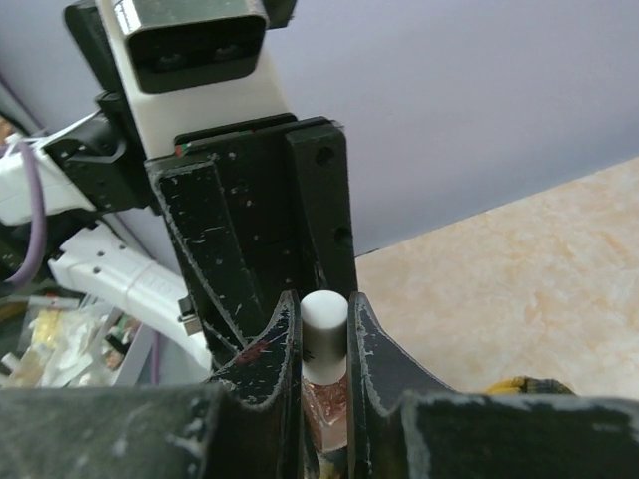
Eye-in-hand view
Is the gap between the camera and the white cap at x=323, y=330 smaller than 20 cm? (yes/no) yes
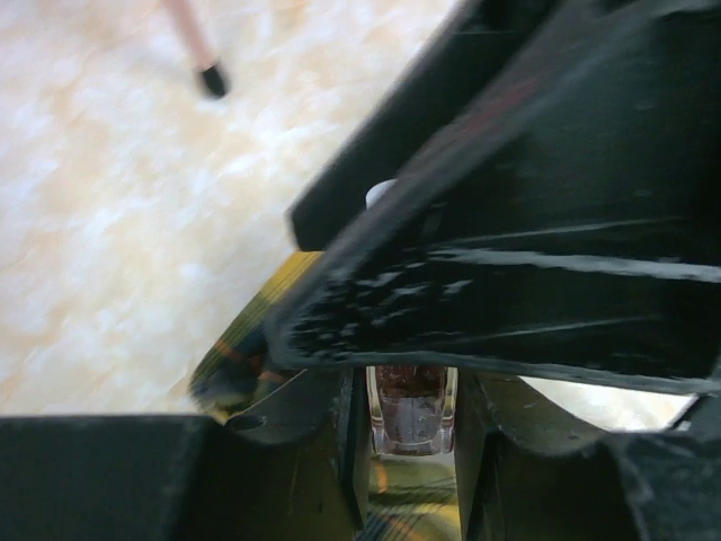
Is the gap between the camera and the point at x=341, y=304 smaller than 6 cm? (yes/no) no
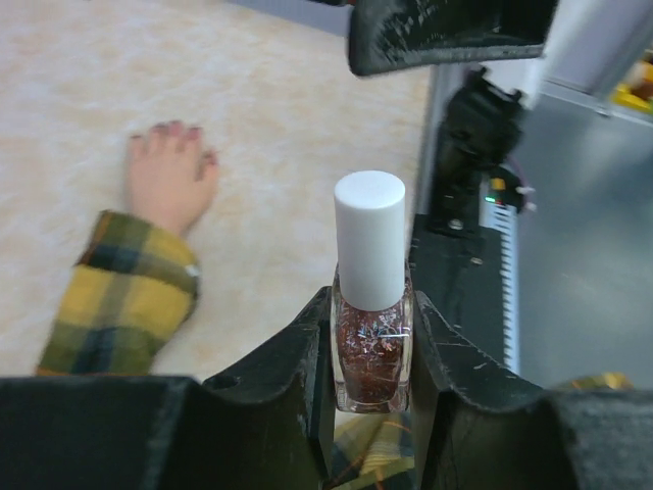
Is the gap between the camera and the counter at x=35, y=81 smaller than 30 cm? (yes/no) no
